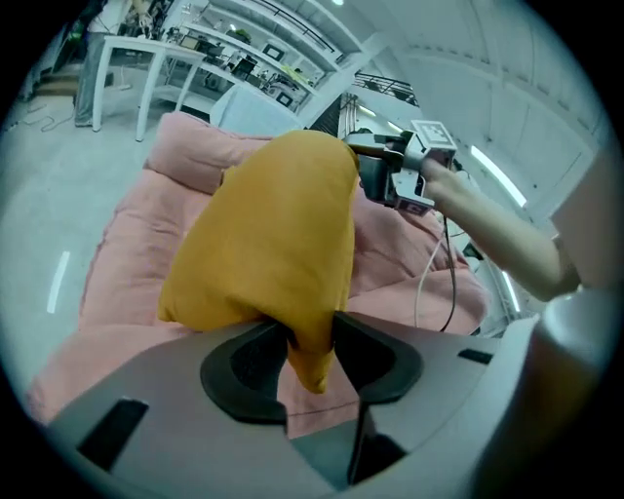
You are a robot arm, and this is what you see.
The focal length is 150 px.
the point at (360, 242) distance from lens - 34 cm
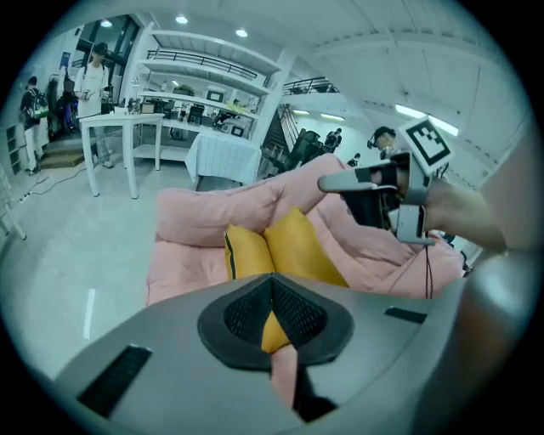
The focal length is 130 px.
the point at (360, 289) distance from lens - 26 cm
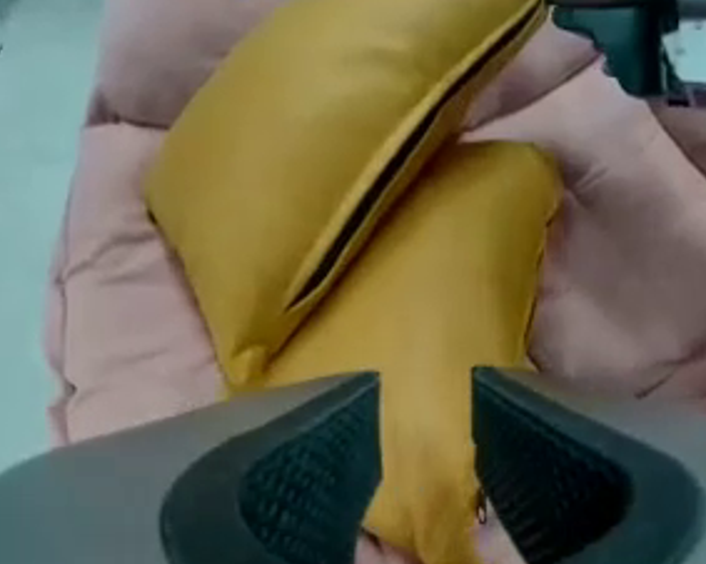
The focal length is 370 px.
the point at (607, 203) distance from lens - 32 cm
